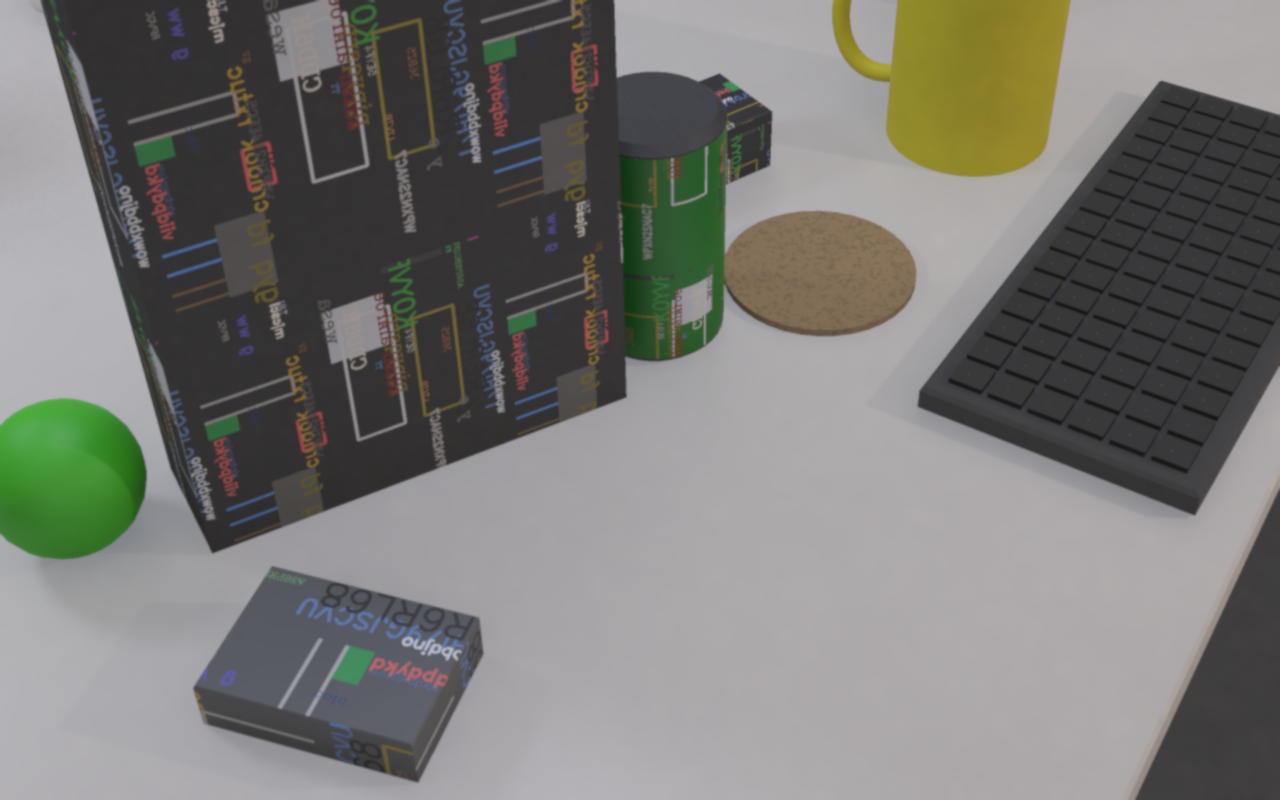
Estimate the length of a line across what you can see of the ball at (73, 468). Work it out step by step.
Real size ≈ 6.5 cm
Opposite edges: (73, 399), (73, 558)
Size in pixels = 558 − 399 = 159 px
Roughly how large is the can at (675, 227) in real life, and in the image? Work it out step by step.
Real size ≈ 13.1 cm
Opposite edges: (671, 73), (679, 357)
Size in pixels = √((679 − 671)² + (357 − 73)²) = 284 px
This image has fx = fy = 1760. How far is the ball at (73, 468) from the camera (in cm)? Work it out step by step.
Depth = focal length × real size ÷ size in pixels = 1760 × 6.5 ÷ 159 = 71.9 cm
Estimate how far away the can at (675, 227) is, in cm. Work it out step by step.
Depth = focal length × real size ÷ size in pixels = 1760 × 13.1 ÷ 284 = 81.2 cm
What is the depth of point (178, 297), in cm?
65.4
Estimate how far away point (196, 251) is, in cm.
64.6
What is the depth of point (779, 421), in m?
0.795
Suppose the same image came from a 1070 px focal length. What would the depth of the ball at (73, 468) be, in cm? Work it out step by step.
Depth = focal length × real size ÷ size in pixels = 1070 × 6.5 ÷ 159 = 43.7 cm
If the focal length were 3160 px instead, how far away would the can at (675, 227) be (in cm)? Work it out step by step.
Depth = focal length × real size ÷ size in pixels = 3160 × 13.1 ÷ 284 = 145.8 cm
